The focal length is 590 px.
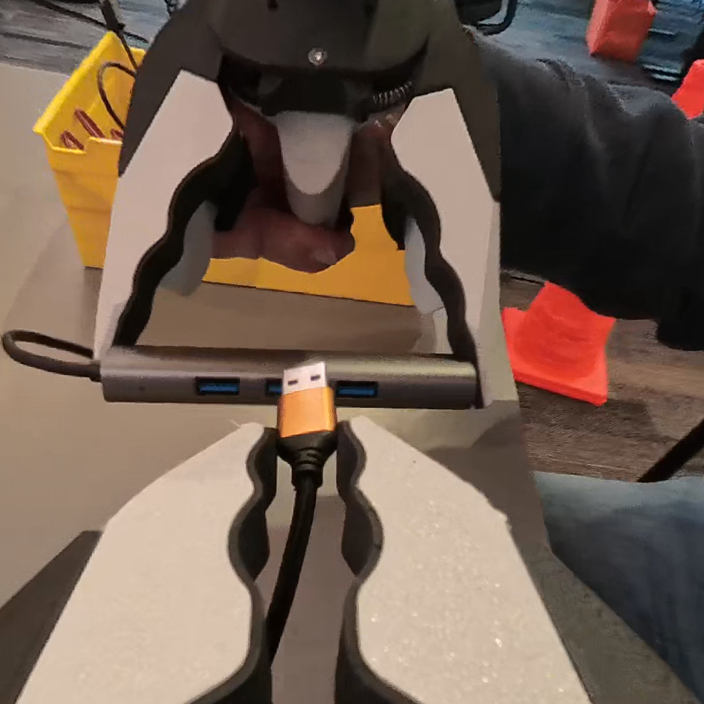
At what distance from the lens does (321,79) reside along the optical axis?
8.40 inches

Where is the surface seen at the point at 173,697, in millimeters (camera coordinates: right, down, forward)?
(-21, 40, 60)

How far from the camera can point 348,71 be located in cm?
21.0

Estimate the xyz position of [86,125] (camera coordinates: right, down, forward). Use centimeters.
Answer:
(-20.0, -16.1, 46.8)

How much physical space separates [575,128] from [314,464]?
0.257 meters

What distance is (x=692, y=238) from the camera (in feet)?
1.141

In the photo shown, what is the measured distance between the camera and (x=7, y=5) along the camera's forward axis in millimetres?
3194

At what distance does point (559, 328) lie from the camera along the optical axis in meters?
1.553

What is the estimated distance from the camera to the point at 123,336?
18.7 centimetres

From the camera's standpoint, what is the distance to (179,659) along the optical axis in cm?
6.5

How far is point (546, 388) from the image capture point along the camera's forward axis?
1575 millimetres

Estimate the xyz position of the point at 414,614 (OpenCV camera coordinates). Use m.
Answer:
(0.008, 0.035, 0.074)

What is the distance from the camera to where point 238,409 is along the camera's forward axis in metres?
0.380
